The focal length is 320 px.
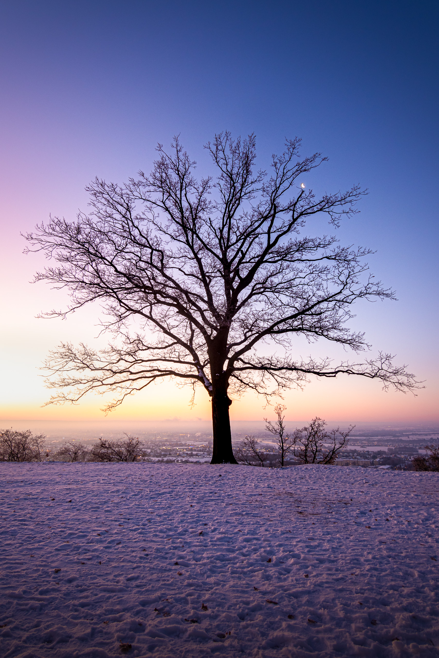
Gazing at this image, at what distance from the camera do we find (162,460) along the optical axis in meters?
12.9

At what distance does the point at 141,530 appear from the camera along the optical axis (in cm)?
509

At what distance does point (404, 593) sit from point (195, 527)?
3078 mm

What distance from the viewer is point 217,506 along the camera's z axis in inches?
258

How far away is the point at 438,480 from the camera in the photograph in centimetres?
930

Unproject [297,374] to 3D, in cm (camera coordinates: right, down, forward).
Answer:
(298, 172, 1227)

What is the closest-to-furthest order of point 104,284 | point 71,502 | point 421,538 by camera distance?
point 421,538, point 71,502, point 104,284

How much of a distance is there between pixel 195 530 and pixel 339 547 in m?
2.19

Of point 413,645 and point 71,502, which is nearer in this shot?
point 413,645

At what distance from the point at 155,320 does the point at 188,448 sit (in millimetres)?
9508

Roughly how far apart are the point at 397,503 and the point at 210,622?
230 inches

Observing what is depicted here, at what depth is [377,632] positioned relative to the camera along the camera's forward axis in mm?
2820

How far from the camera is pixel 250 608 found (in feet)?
10.3

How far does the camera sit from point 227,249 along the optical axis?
43.7 ft

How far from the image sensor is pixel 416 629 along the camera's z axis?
2887 millimetres

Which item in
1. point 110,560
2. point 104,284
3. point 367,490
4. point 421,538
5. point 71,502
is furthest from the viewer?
point 104,284

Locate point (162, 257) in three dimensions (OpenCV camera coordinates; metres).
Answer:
(-2.25, -2.83, 12.66)

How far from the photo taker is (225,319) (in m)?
11.4

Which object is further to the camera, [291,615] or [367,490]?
[367,490]

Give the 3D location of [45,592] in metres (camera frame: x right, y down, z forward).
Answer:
(-1.77, 2.68, 3.27)

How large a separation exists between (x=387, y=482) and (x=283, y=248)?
8659mm

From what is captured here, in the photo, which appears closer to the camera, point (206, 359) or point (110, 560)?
point (110, 560)

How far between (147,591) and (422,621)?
2665 mm
